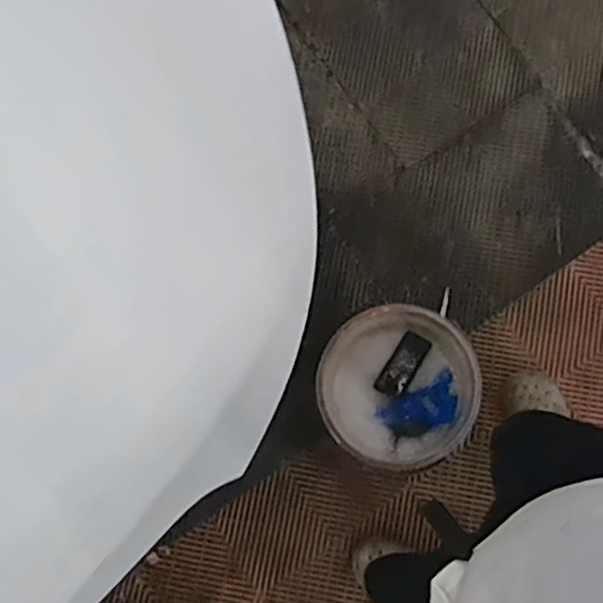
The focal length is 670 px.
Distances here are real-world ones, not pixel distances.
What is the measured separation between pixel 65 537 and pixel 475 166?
4.033ft

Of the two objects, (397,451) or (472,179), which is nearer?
(397,451)

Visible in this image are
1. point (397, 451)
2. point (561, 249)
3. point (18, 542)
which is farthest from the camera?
point (561, 249)

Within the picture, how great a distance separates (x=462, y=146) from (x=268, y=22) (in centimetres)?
88.2

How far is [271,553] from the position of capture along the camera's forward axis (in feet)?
4.757

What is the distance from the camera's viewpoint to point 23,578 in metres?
0.721

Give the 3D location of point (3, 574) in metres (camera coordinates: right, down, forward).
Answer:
(-0.312, 0.287, 0.727)

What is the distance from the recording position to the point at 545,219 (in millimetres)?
1561

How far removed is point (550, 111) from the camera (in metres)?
1.597

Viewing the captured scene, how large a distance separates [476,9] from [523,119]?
32.0cm

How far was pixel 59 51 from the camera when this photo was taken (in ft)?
2.802

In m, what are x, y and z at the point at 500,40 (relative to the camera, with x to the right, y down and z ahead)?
(0.495, -0.647, 1.654)

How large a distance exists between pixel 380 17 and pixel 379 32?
0.041 meters

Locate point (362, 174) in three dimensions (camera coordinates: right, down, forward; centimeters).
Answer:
(14.4, -29.9, 159.2)

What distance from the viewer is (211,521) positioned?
149.8 centimetres

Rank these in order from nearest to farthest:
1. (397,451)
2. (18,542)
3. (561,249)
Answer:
(18,542) → (397,451) → (561,249)

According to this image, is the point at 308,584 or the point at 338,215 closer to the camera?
the point at 308,584

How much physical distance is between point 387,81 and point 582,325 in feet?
2.481

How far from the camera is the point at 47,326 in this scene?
0.824 meters

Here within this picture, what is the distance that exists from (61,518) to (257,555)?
2.606ft

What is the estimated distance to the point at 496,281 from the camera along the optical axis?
156.5 cm

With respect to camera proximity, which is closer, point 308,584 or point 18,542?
point 18,542

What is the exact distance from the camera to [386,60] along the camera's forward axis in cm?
168.1
